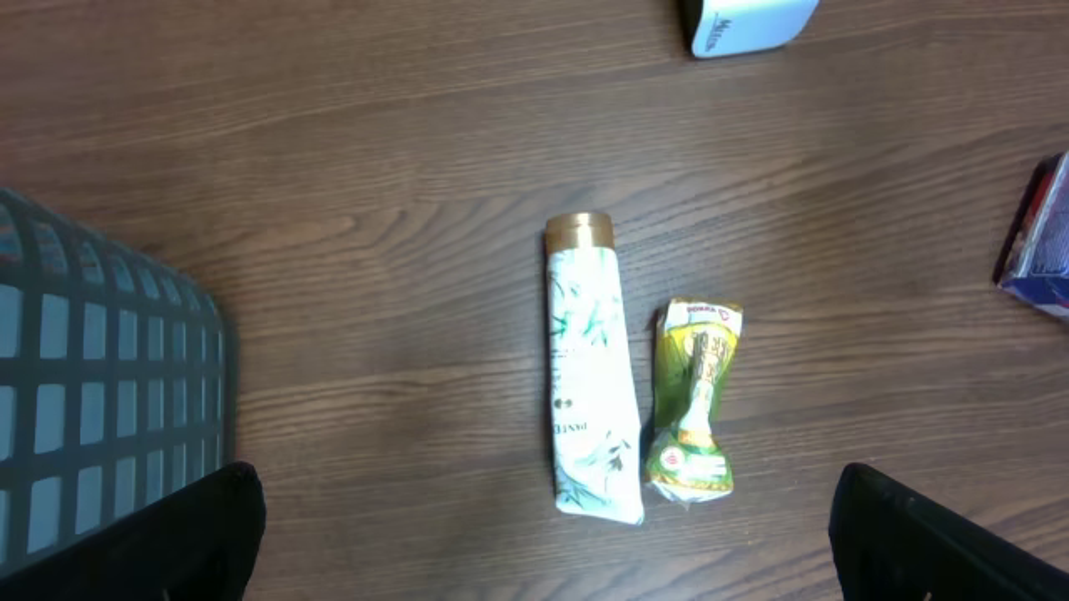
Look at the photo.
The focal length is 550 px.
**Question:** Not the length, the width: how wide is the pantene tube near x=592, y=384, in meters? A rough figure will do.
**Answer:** Looks like 0.05 m.

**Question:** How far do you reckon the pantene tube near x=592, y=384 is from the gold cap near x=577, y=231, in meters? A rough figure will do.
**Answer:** 0.11 m or so.

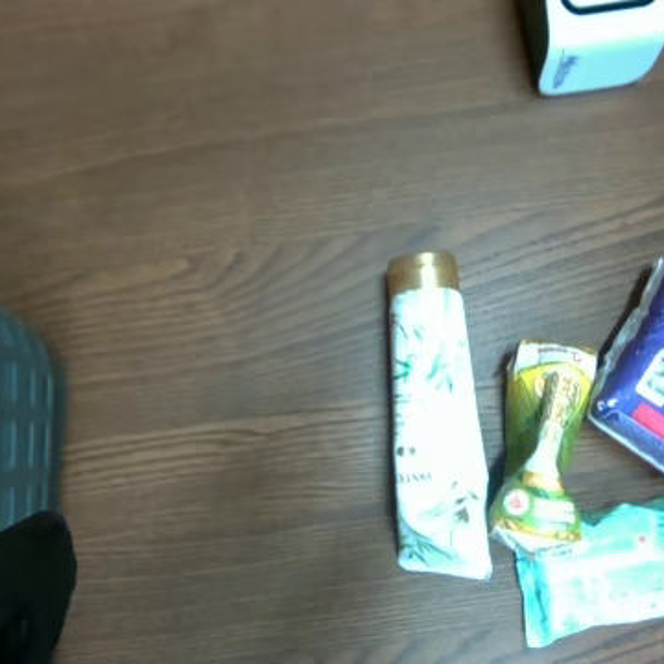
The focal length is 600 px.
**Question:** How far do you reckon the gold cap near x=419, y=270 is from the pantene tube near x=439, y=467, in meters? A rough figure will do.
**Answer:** 0.13 m or so.

